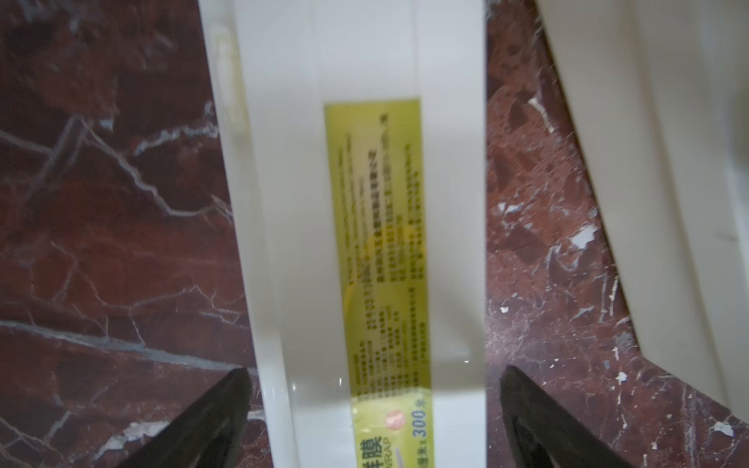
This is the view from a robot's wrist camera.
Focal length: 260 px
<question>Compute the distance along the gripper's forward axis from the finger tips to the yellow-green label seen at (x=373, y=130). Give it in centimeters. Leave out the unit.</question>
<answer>2.3</answer>
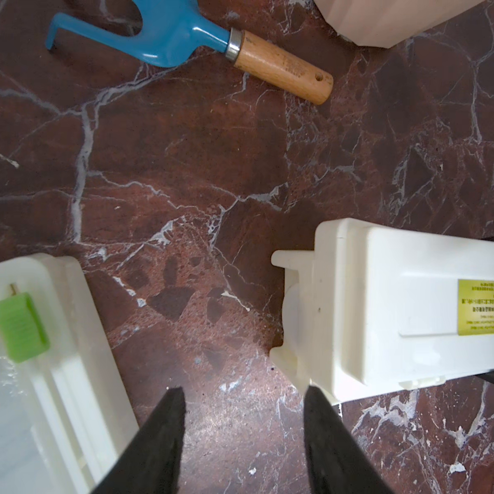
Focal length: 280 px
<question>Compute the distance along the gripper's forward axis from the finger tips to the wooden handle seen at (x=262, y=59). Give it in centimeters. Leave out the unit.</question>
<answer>17.0</answer>
